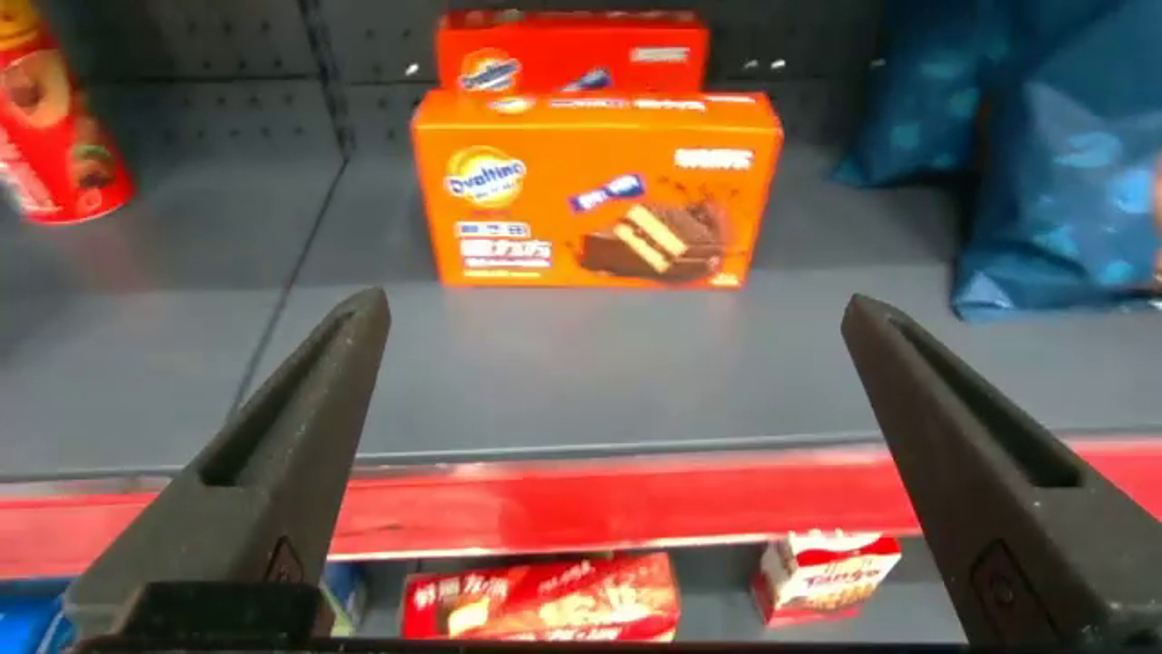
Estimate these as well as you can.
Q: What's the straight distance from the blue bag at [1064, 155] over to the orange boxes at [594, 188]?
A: 0.240 meters.
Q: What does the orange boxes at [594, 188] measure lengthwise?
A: 0.172 meters.
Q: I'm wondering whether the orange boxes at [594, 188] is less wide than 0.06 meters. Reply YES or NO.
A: NO.
